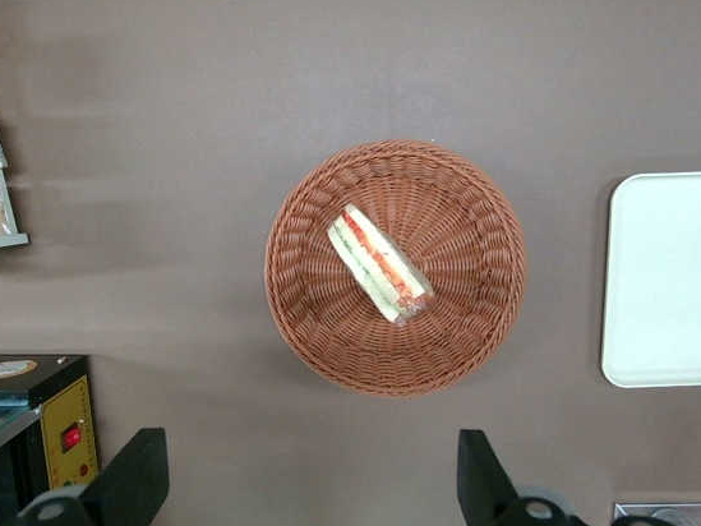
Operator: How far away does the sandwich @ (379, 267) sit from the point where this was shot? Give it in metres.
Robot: approximately 0.512 metres
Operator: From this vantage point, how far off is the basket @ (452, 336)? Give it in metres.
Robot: approximately 0.603 metres
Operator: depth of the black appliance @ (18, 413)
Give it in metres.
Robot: approximately 0.518 metres
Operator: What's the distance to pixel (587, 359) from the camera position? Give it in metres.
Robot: approximately 0.622 metres
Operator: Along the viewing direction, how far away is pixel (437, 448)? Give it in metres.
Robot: approximately 0.648 metres
